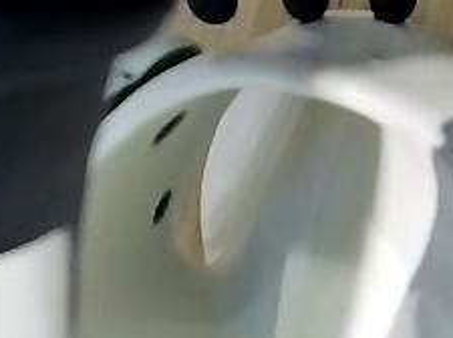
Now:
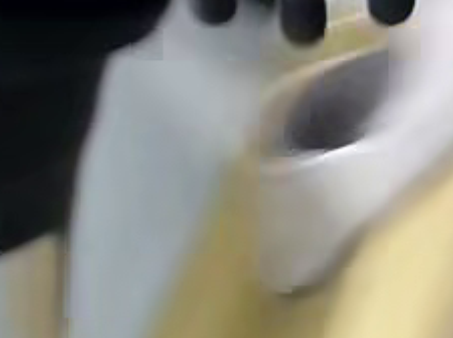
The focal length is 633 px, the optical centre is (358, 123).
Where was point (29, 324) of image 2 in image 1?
on the gripper
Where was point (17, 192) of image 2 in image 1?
on the gripper
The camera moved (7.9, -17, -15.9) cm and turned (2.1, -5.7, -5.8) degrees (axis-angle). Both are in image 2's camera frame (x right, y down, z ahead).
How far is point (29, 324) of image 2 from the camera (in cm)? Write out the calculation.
In image 1: it moves with the camera, so can't triangulate
Depth ≈ 7.9 cm
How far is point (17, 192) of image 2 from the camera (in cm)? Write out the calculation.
In image 1: it moves with the camera, so can't triangulate
Depth ≈ 6.8 cm
